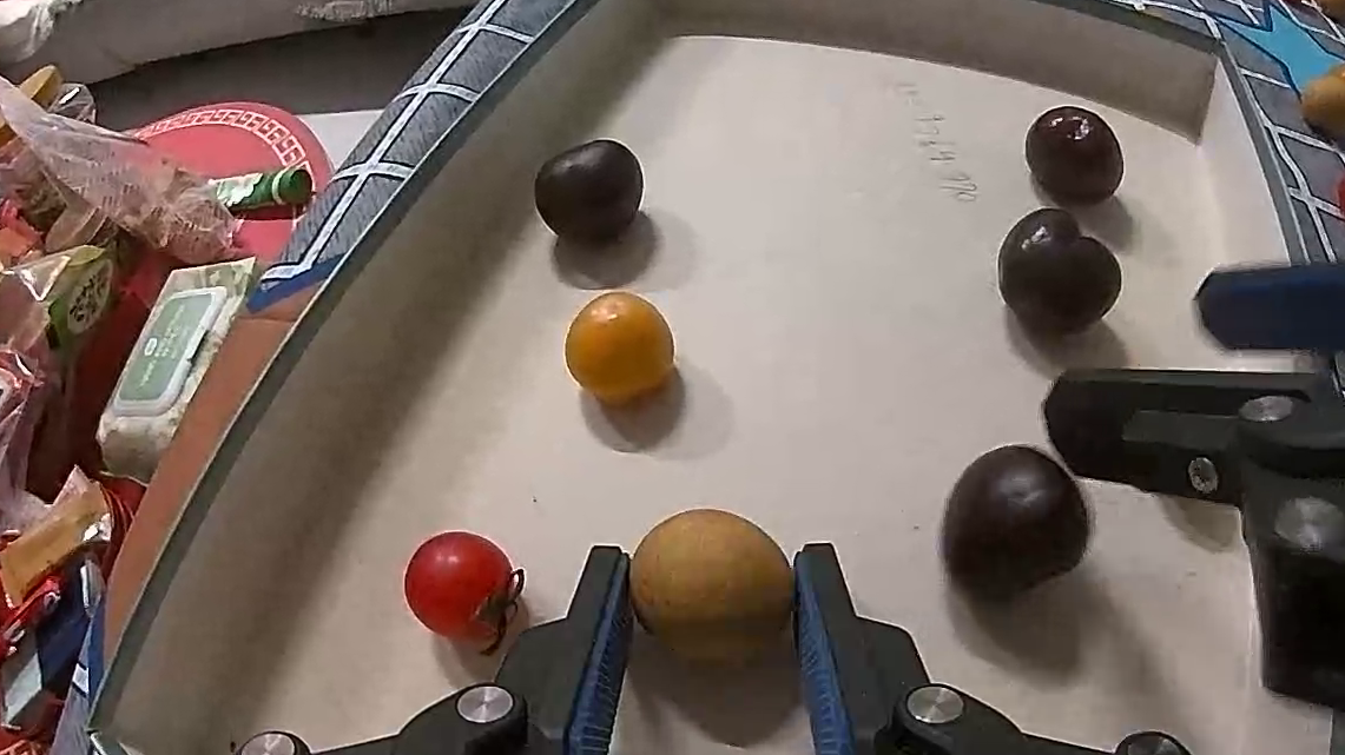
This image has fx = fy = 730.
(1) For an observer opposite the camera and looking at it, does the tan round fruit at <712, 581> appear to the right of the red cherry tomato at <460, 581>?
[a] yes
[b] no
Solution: [b]
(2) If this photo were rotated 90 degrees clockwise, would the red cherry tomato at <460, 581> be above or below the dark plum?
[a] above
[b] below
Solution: [a]
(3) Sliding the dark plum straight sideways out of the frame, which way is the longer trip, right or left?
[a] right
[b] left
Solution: [b]
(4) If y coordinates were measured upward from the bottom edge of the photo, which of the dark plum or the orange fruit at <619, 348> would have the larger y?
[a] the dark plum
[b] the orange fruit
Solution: [b]
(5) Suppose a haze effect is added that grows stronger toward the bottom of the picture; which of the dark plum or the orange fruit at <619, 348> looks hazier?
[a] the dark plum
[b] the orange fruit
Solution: [a]
